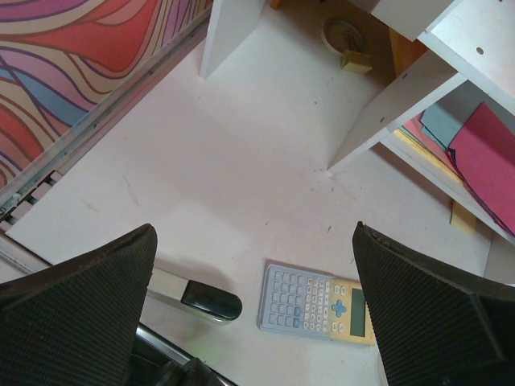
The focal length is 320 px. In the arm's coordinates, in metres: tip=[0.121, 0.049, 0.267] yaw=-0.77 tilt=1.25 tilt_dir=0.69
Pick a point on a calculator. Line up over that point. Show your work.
Calculator: pixel (306, 303)
Going straight down, the gripper lands at: (190, 278)
Gap right in the image ≈ 0.147 m
Gap up in the image ≈ -0.029 m
Image right, in the arm's axes = (cos(yaw), sin(yaw)) = (cos(-0.77), sin(-0.77)) = (0.718, -0.696)
Image up, in the arm's axes = (-sin(yaw), cos(yaw)) = (0.696, 0.718)
Move = gap right × image right + gap up × image up = 0.147 × (0.718, -0.696) + (-0.029) × (0.696, 0.718) = (0.085, -0.123) m
New position = tip + move = (0.121, 0.049) + (0.085, -0.123) = (0.206, -0.074) m
Distance to move = √(0.085² + (-0.123)²) = 0.150 m
Lined up already (within 0.02 m)? 0.150 ≥ 0.02, so no
